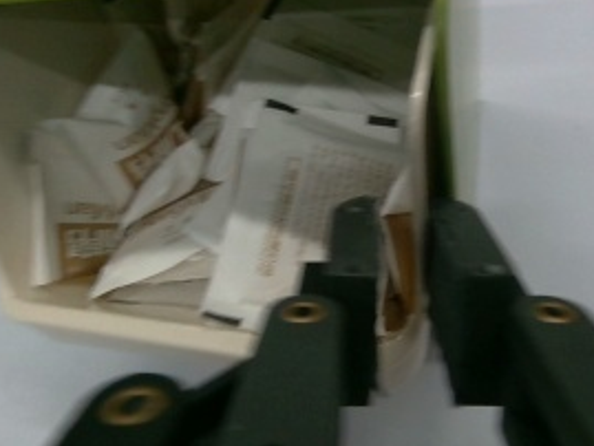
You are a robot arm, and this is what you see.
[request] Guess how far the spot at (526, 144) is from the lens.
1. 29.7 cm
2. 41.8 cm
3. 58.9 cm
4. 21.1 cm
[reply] 4.
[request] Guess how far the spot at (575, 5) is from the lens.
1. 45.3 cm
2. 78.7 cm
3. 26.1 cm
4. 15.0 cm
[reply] 3.
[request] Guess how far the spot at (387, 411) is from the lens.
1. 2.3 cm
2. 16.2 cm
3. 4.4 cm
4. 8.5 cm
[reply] 2.
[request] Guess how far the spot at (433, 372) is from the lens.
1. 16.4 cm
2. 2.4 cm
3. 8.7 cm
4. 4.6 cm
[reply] 1.
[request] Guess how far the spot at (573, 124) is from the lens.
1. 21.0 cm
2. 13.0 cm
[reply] 1.
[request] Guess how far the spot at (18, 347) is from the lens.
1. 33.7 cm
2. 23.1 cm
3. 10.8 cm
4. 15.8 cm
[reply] 2.
